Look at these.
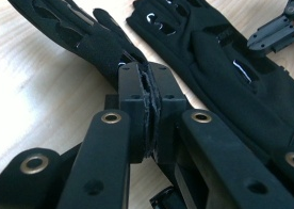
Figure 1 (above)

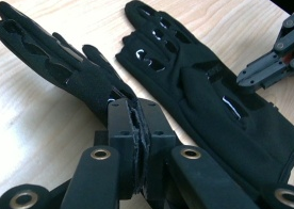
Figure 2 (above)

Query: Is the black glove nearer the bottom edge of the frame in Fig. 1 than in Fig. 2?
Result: no
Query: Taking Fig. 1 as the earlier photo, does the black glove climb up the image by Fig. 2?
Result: no
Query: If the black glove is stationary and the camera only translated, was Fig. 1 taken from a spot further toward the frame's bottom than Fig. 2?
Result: yes
